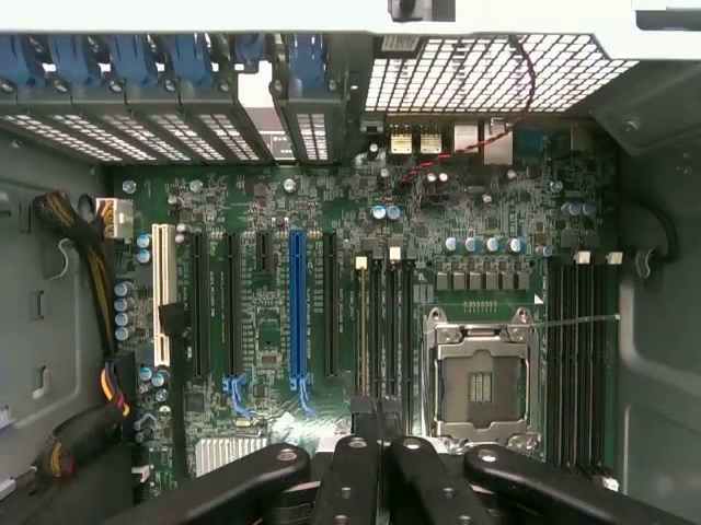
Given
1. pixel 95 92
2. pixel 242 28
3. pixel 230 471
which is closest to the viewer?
pixel 230 471

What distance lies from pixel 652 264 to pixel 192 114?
0.871 feet

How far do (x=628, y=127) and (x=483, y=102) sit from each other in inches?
2.78

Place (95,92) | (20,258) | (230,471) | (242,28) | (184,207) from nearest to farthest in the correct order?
(230,471) < (242,28) < (95,92) < (20,258) < (184,207)

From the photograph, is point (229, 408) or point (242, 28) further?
point (229, 408)

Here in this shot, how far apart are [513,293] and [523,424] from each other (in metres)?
0.085

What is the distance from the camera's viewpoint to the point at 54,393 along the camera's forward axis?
0.733 ft

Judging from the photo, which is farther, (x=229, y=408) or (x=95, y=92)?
(x=229, y=408)

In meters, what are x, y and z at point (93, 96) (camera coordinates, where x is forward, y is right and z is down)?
(0.162, -0.097, -0.065)

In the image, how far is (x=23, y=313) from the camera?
20.3 cm

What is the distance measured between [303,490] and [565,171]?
262 mm

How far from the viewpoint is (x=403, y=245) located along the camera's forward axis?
0.274 m

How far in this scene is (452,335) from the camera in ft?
0.892

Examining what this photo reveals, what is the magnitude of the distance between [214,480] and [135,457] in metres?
0.226

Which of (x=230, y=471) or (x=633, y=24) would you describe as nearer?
(x=230, y=471)

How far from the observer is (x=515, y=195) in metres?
0.277

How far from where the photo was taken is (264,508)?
93 mm

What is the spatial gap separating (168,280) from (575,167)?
267 millimetres

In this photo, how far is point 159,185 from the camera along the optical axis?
0.887 feet

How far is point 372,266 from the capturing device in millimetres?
267

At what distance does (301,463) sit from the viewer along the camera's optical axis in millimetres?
97

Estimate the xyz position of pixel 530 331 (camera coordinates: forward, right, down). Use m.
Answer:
(0.275, 0.116, 0.041)

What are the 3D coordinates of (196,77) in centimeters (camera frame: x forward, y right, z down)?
(15.4, -5.5, -6.9)
